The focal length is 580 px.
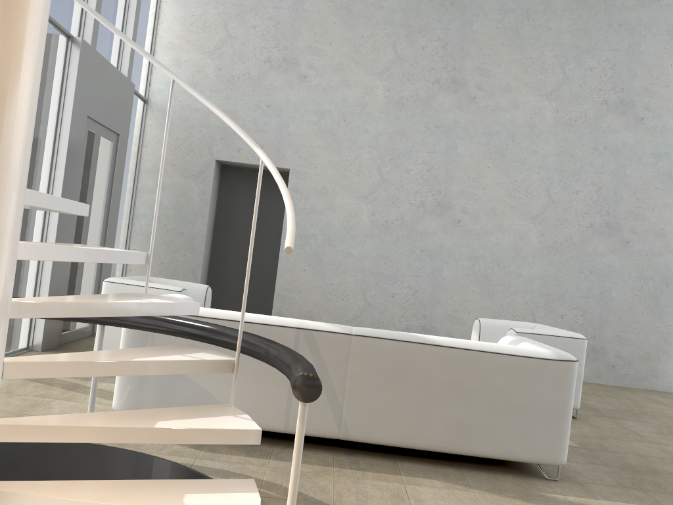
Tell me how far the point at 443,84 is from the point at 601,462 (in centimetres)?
472

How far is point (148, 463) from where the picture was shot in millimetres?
2895

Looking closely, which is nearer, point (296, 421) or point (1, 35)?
point (1, 35)

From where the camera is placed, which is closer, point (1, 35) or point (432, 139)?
point (1, 35)

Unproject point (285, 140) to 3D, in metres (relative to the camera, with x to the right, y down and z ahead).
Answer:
(-0.61, -1.34, 6.99)

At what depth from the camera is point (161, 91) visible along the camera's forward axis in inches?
275

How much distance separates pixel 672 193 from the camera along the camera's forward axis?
702 cm

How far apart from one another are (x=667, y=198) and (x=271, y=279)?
193 inches

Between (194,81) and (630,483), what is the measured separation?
6017 millimetres

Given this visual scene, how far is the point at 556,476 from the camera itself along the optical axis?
11.0 ft

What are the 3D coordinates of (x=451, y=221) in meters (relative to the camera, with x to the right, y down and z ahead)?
(1.38, -0.37, 7.00)

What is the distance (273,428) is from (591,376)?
16.7 ft

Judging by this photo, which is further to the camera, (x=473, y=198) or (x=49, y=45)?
(x=473, y=198)

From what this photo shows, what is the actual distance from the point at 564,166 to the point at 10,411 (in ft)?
20.4

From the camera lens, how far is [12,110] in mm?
1841

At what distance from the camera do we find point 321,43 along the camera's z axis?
7.01 metres

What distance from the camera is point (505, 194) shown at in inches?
276

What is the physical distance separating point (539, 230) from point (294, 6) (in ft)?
13.1

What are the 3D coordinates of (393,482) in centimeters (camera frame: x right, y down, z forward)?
(29, 116, 293)

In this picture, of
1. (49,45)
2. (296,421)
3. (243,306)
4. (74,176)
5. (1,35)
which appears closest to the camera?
(1,35)

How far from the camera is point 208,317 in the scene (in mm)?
3237

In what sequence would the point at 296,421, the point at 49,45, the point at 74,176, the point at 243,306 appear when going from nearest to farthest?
the point at 243,306, the point at 296,421, the point at 49,45, the point at 74,176

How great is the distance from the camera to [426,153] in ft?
23.0
